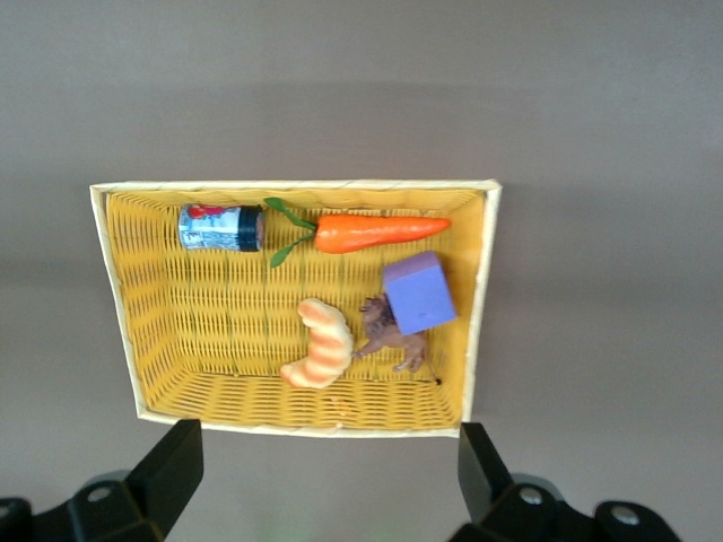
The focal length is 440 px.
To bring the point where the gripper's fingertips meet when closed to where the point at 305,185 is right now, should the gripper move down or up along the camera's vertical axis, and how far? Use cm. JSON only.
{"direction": "up", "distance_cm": 14.1}

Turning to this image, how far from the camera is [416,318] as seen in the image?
45.4cm

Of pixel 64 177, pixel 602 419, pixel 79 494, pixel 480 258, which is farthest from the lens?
pixel 602 419

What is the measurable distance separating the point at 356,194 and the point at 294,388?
0.263 m

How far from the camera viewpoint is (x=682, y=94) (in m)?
0.435

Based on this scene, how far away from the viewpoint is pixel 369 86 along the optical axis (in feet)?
1.451

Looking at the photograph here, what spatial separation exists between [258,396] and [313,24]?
0.420m

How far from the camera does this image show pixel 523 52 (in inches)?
16.84

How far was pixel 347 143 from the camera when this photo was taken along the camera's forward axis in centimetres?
46.1

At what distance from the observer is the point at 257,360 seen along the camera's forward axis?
548mm

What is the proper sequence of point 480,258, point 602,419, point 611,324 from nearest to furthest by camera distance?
point 480,258 < point 611,324 < point 602,419

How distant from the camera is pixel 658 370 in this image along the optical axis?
0.536 meters

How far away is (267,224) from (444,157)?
0.672 feet

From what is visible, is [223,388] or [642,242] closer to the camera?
[642,242]

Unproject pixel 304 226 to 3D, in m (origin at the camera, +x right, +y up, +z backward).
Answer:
(-0.064, 0.050, -0.469)

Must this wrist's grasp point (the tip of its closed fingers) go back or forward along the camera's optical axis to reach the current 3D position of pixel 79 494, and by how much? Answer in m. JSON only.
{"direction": "back", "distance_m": 0.061}

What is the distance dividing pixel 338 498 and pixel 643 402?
428 millimetres

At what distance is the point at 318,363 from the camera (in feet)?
1.650

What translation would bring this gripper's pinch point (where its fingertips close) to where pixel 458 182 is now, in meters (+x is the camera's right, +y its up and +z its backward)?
(0.098, 0.144, -0.241)

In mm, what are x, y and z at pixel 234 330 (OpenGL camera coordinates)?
(-159, -70, -534)

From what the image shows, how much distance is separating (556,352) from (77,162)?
0.596m

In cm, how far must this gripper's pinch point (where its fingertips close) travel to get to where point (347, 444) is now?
45.9

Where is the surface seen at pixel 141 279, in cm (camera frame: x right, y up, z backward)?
(-24.9, -0.7, -48.6)

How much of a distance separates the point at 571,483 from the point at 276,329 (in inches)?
17.93

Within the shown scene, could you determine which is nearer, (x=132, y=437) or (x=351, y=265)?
(x=351, y=265)

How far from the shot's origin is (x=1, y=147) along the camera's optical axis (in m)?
0.475
